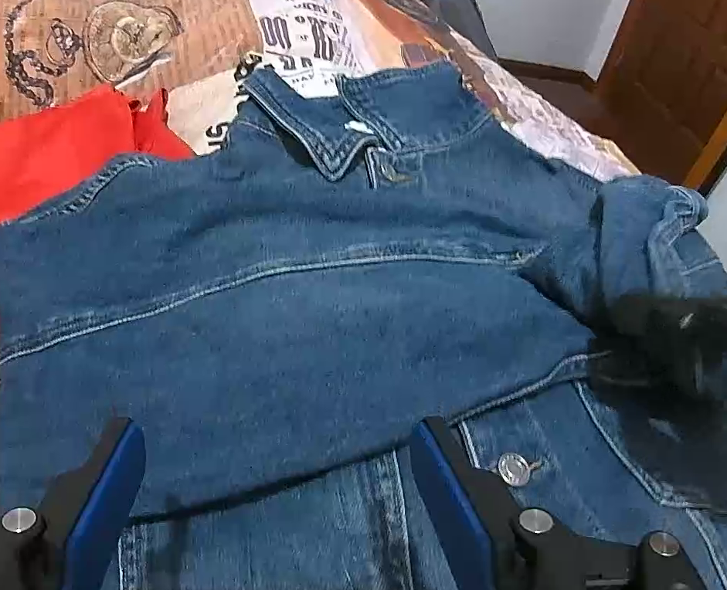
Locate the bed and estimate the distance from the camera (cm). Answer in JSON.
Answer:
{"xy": [139, 15], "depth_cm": 45.0}

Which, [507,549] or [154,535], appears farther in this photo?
[154,535]

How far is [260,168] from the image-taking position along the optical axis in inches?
10.71

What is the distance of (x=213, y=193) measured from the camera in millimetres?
252

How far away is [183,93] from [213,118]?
85mm

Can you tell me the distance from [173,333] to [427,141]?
0.713ft

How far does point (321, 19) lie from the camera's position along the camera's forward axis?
47.2 centimetres

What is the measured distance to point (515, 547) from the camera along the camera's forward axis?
7.2cm

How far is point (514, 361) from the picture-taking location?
0.731 ft

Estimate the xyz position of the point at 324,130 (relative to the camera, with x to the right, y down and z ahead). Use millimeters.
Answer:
(-22, -104, 288)

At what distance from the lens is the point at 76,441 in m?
0.173

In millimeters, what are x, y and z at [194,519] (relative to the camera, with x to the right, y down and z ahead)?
(-62, 87, 159)

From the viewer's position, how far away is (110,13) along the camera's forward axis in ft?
1.383

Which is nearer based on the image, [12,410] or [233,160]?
[12,410]

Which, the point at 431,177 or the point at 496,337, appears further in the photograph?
the point at 431,177

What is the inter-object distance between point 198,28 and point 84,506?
53.2 centimetres

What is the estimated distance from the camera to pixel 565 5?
5.387ft

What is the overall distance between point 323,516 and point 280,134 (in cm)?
22.7
